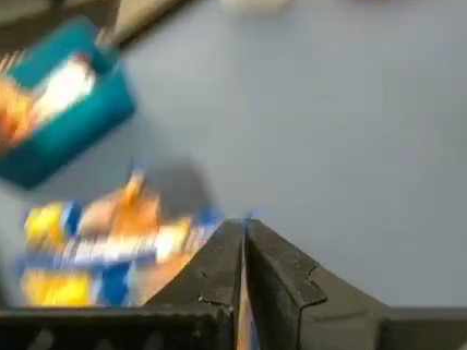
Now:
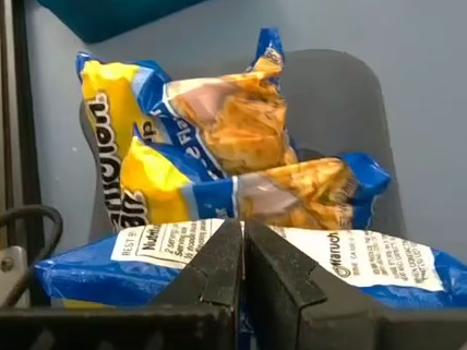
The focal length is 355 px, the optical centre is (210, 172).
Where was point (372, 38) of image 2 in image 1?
[221, 135]
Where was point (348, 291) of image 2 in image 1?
on the gripper
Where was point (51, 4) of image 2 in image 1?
out of view
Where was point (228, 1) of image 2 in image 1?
[121, 135]
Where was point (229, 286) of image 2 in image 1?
on the gripper
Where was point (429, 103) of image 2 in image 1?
[266, 167]
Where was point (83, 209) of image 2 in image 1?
hidden
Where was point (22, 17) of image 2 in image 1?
out of view
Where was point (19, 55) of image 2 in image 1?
out of view
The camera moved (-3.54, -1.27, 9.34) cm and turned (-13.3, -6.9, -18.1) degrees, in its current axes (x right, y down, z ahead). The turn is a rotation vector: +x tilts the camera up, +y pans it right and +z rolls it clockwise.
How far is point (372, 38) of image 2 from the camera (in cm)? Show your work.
Match in image 1: (221, 135)
Lens distortion: small
Without the rotation = (221, 135) rotated by (13.3, 6.9, 18.1) degrees = (291, 61)
Shift in x = 291 - 372 = -81 px
Pixels from centre = 291 - 210 = 81 px
Depth = (focal length × move right - pixels from centre × move ahead) / shift = (355 × (-3.54) - 81 × 9.34) / (-81) = (-1256.7 - 756.54) / (-81) = -2013.24 / (-81) = 24.9 cm
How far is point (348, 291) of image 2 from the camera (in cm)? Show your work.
Match in image 1: it moves with the camera, so can't triangulate
Depth by eye ≈ 6.3 cm
